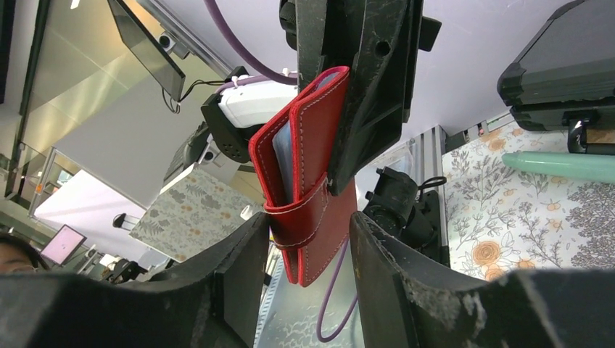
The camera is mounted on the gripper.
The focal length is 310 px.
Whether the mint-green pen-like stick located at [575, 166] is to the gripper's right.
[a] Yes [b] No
a
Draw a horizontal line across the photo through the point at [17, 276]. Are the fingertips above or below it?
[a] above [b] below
a
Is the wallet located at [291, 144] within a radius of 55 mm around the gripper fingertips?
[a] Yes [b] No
a
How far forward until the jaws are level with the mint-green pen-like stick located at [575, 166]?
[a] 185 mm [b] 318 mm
a
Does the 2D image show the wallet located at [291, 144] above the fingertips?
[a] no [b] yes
b
